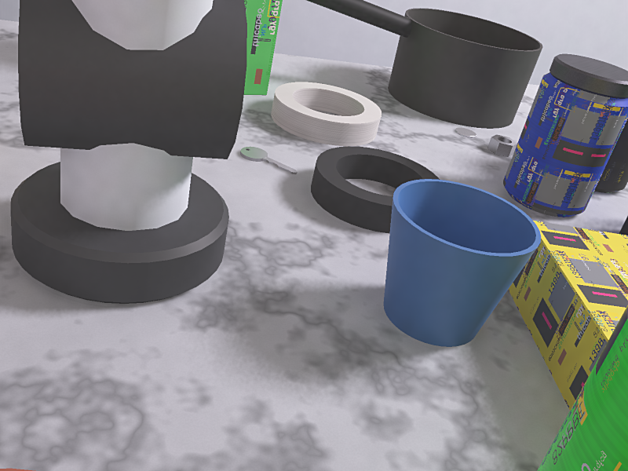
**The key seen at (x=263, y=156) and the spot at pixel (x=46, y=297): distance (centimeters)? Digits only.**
25.8

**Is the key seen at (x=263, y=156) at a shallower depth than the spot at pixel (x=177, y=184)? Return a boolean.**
False

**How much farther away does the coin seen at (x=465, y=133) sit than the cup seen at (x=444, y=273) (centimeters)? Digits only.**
38.2

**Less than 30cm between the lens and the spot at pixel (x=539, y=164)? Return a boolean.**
False

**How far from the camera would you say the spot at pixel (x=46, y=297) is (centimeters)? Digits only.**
36.7

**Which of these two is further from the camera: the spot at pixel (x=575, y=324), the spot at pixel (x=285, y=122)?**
spot at pixel (x=285, y=122)

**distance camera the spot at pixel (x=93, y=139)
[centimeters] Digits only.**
34.2

